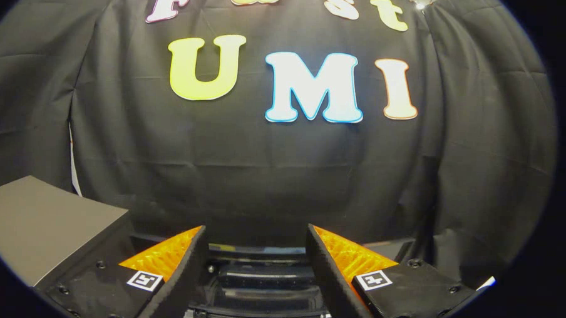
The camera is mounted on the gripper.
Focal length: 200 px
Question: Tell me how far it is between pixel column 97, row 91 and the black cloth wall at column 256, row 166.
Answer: 78.0cm

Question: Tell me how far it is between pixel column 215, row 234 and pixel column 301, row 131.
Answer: 58.0cm

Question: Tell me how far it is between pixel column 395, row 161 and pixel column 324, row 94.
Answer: 41.6cm

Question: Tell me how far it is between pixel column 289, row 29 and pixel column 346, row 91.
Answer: 36.0cm

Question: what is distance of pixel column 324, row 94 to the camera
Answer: 69.6cm

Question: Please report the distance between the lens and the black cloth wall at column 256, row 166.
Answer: 72.4cm

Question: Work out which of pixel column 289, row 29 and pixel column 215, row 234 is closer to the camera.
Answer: Pixel column 289, row 29

